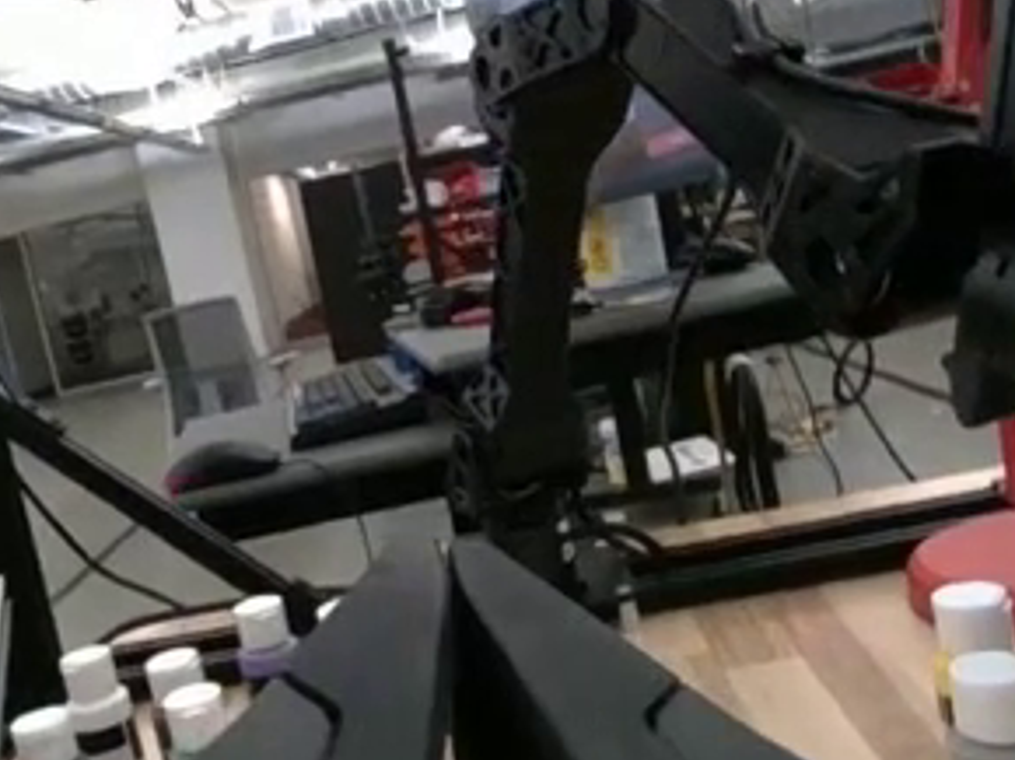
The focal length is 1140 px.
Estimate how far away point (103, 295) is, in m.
5.357
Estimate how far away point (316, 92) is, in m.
5.423
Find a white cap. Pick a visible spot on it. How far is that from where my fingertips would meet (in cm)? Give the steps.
Where the fingertips would meet: at (451, 586), depth ≈ 10.9 cm
White cap: at (995, 681), depth ≈ 37.0 cm
Ahead = object depth - fingertip depth = 37.0 - 10.9 = 26.1 cm
Right of the fingertips ≈ 20.4 cm
Down from the fingertips ≈ 7.6 cm
Straight-line distance = √(ahead² + right² + down²) = √(26.1² + 20.4² + 7.6²) = 34.0 cm
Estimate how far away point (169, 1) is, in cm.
521.5
